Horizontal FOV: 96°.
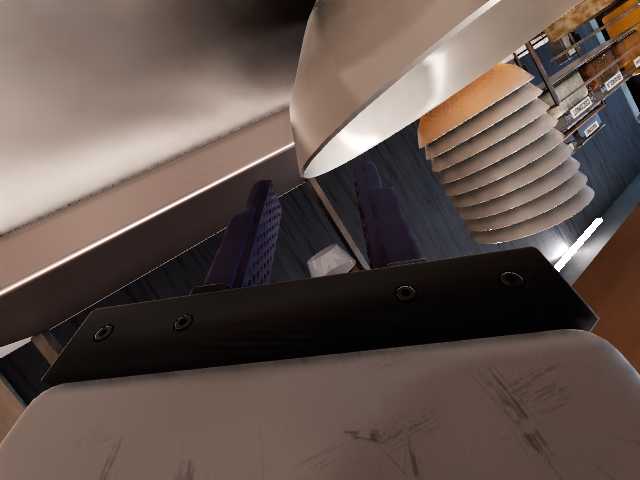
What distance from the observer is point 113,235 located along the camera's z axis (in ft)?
0.577

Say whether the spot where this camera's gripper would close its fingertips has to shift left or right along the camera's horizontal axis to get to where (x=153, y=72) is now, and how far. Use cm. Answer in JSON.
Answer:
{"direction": "left", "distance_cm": 6.4}

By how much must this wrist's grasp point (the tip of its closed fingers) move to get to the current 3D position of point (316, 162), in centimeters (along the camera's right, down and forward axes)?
(0.0, -1.7, 1.3)

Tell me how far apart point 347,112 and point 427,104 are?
0.479 feet

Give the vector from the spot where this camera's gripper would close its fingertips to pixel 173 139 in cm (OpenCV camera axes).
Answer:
(-8.6, -3.3, 2.2)

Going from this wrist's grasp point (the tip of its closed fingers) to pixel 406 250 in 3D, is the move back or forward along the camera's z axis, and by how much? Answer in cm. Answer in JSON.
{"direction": "back", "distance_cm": 6.3}

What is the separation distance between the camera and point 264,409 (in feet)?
0.154

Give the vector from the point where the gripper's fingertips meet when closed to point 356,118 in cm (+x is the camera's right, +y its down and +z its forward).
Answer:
(2.7, -5.3, 4.0)

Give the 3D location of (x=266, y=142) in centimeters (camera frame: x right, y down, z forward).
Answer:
(-4.0, -7.3, 21.4)

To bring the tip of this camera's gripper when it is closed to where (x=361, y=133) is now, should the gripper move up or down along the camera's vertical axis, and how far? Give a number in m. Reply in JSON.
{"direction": "up", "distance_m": 0.045}

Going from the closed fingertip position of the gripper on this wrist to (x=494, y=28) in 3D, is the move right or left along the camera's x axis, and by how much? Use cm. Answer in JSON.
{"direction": "right", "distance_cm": 10.0}

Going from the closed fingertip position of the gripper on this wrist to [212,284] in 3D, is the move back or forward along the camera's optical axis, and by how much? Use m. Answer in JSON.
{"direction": "back", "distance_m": 0.062}

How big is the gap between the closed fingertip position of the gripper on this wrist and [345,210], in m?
2.015

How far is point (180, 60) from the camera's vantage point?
0.117 metres

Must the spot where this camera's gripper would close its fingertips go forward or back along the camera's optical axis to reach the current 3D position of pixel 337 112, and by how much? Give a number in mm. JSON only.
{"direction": "back", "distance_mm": 66}

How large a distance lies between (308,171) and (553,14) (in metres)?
0.145

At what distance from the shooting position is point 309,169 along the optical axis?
0.151 m

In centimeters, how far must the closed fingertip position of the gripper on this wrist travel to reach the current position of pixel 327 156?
3.6

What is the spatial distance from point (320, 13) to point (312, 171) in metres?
0.072

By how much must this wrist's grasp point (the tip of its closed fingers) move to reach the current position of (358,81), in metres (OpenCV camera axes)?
(0.013, -0.015, -0.073)
